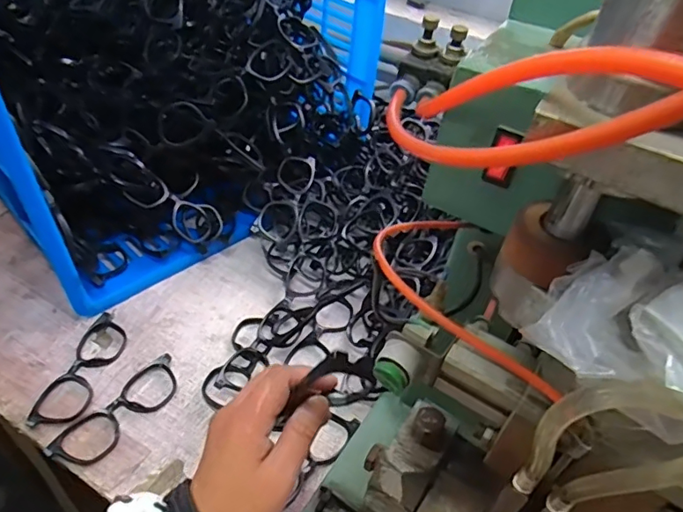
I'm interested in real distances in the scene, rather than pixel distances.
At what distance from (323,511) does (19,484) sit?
103.5cm

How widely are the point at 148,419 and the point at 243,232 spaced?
28.1cm

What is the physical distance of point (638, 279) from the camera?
0.168m

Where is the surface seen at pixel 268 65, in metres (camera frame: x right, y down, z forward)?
(-0.091, -0.238, 0.644)

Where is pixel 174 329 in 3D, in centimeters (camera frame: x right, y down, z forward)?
(-19.5, 8.6, 59.6)

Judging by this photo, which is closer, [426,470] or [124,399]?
[426,470]

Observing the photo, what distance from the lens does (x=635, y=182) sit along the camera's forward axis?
0.475 ft

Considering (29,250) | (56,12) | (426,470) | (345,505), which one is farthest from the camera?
(29,250)

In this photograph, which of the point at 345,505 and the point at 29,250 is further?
the point at 29,250

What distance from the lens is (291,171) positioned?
707 mm

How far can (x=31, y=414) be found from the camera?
49.0 centimetres

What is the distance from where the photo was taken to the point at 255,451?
0.302m

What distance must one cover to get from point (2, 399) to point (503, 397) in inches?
19.63

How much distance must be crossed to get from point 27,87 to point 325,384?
1.697 ft

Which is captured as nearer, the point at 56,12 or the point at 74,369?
the point at 74,369

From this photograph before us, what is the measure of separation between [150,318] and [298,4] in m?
0.467

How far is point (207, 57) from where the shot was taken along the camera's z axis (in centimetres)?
63.4

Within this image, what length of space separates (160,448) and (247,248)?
29.7 centimetres

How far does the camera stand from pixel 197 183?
26.60 inches

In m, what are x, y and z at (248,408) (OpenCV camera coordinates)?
(-0.056, 0.092, 0.311)

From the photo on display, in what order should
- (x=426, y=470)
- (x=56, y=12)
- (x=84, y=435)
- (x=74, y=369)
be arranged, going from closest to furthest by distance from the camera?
(x=426, y=470) → (x=84, y=435) → (x=74, y=369) → (x=56, y=12)

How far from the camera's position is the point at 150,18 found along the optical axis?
2.029 ft

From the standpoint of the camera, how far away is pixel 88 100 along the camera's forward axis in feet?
1.908
